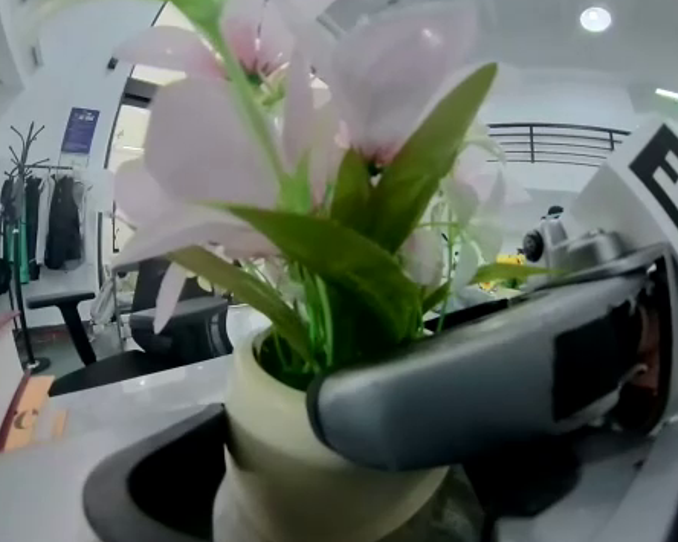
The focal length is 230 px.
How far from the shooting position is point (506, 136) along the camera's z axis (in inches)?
128.28

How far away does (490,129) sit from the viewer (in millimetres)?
3407

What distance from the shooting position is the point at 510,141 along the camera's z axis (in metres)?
3.215

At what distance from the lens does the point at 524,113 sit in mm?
3029

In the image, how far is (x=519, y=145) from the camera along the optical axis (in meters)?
3.125
